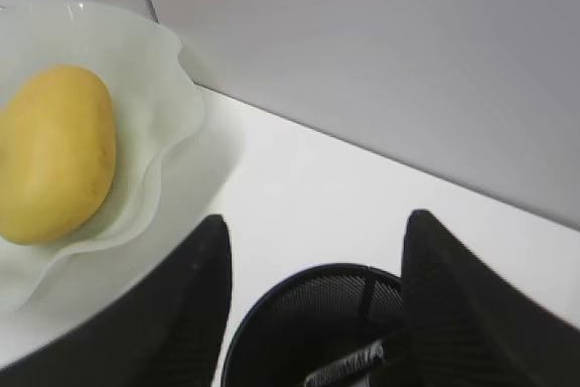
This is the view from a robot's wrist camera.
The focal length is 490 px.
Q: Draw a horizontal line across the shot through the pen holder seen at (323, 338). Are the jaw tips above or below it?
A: Above.
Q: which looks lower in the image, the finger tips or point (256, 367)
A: Point (256, 367).
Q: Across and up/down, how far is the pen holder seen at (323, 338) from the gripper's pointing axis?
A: Right: 0.2 centimeters, then down: 6.4 centimeters.
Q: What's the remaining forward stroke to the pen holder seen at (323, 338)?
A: 3.6 centimeters.
